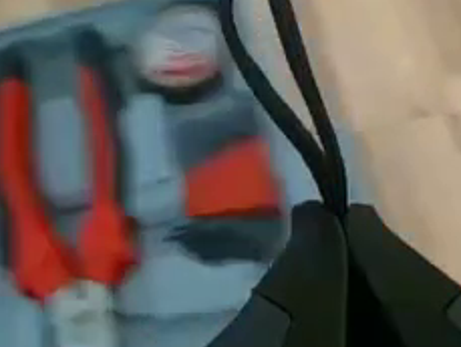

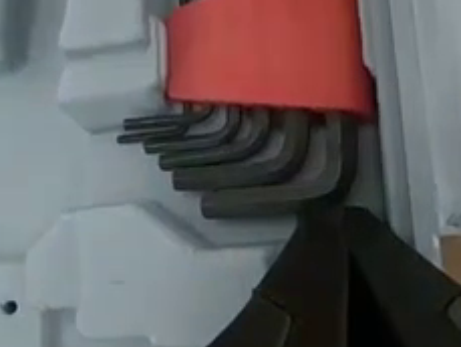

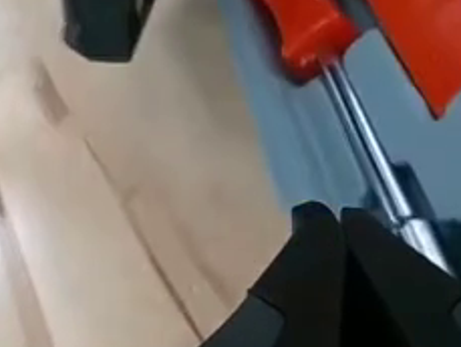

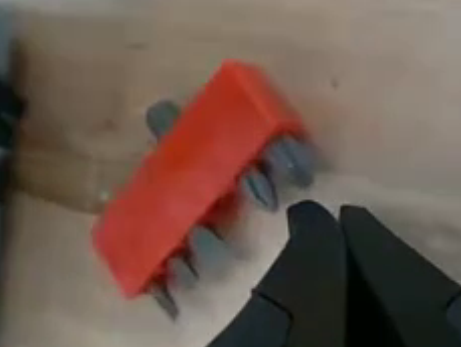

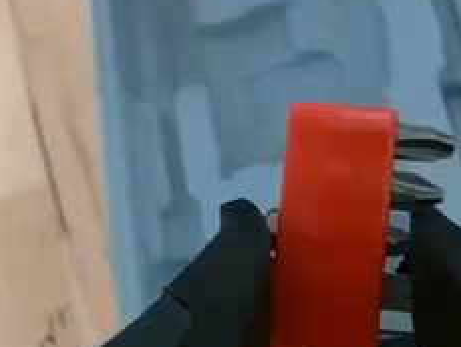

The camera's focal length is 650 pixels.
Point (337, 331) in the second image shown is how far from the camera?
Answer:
6.8cm.
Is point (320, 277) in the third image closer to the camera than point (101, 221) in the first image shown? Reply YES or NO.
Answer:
YES.
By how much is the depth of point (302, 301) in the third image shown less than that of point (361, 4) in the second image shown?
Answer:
2.5cm.
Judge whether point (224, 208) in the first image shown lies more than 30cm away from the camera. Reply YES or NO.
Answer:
NO.
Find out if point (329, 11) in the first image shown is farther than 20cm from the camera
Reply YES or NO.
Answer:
YES.
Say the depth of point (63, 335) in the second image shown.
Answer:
12.1cm.
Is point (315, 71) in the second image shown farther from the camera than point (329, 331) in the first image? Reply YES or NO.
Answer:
YES.
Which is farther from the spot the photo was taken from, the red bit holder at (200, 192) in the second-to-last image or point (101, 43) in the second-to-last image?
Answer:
Point (101, 43) in the second-to-last image.
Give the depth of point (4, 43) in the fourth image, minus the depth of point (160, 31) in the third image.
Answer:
-8.0cm.
